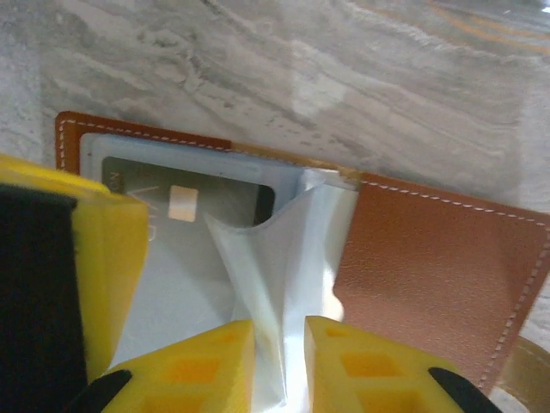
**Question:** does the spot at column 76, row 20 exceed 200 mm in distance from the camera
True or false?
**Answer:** false

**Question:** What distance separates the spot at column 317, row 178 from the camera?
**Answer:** Roughly 10.8 cm.

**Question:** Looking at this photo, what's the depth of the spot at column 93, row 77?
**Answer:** It's about 11.1 cm away.

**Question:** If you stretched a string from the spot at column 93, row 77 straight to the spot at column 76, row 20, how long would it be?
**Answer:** Roughly 1.8 cm.

